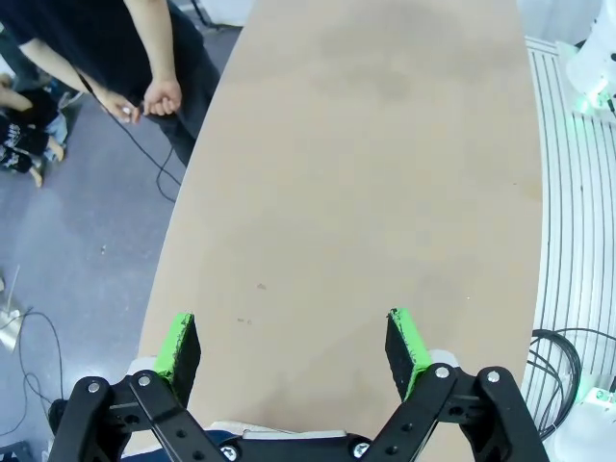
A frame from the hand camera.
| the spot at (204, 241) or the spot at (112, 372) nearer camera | spot at (204, 241) |
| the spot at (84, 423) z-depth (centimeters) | 7.0 |
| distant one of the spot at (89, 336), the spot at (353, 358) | spot at (89, 336) |
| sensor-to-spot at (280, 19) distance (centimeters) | 50.9 |
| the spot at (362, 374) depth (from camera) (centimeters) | 33.5 |
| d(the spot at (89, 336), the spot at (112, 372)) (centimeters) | 19.9 |
